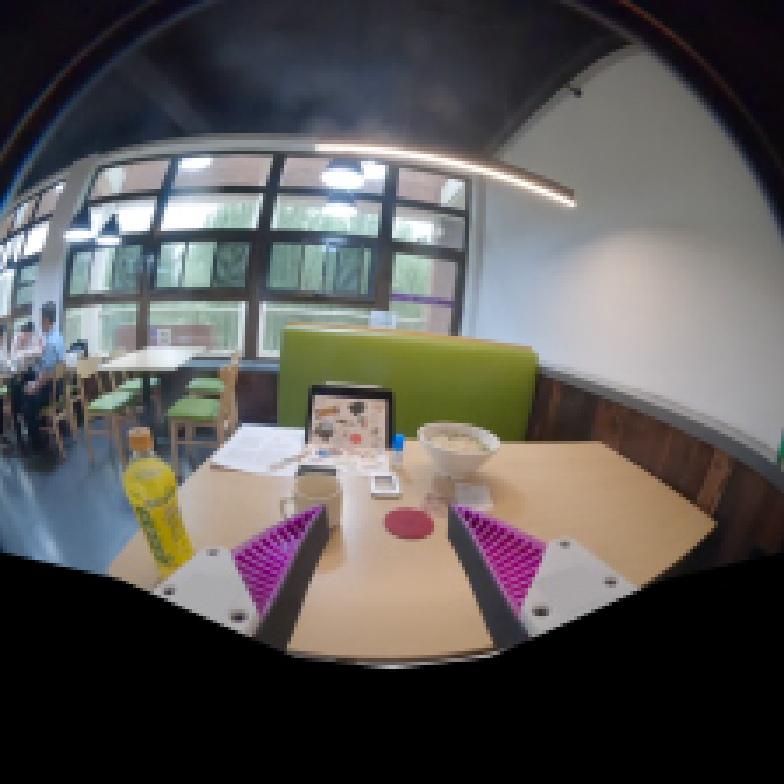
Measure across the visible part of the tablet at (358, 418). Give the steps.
Real span ~ 24.4 cm
Edges: (309, 418), (393, 418)
Apparent span = 393 - 309 = 84 px
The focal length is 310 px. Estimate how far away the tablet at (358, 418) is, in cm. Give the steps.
Depth = focal length * real span / apparent span = 310 * 24.4 / 84 = 90.0 cm
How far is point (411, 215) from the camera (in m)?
3.11
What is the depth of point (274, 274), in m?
2.95
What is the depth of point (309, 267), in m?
3.03
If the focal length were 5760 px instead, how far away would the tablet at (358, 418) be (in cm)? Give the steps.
Depth = focal length * real span / apparent span = 5760 * 24.4 / 84 = 1673.1 cm
